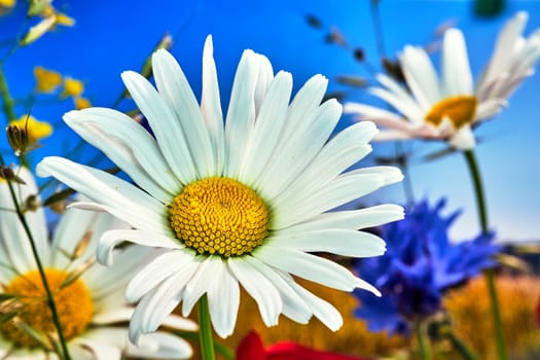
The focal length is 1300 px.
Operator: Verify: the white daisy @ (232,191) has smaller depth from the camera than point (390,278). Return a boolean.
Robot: true
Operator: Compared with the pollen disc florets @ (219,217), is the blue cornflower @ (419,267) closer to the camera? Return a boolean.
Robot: false
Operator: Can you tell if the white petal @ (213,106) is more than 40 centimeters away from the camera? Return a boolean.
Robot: false
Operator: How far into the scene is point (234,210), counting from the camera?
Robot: 19.0 centimeters
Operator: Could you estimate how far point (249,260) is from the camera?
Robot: 18.1 centimeters
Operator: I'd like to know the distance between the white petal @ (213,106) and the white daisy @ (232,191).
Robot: 1.3 centimeters
